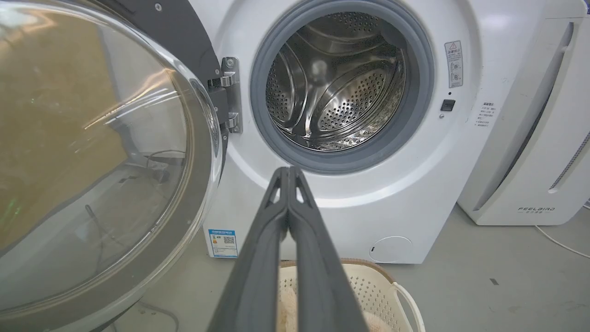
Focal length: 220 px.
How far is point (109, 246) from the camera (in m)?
0.272
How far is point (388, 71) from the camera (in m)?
0.672
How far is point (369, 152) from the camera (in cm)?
48.8
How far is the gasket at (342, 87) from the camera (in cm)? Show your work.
Actual size ≈ 33.7 cm
Endpoints: (250, 87), (433, 87)
Apparent size = 433 − 250 = 183 px
Distance from the camera = focal length × actual size ÷ apparent size = 220 × 33.7 ÷ 183 = 40.5 cm
